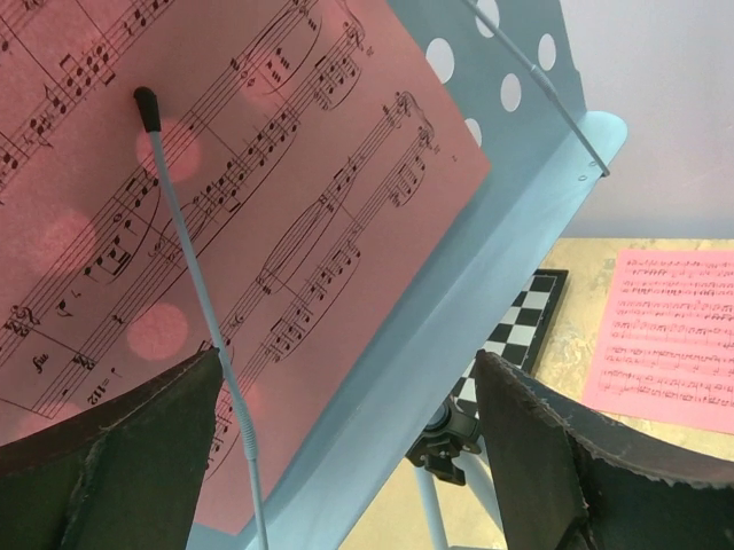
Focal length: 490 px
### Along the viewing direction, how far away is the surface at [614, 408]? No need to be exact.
62 cm.

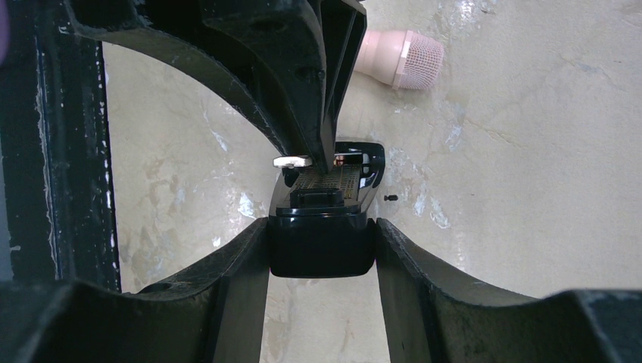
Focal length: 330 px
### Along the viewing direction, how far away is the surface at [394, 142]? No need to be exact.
31 cm.

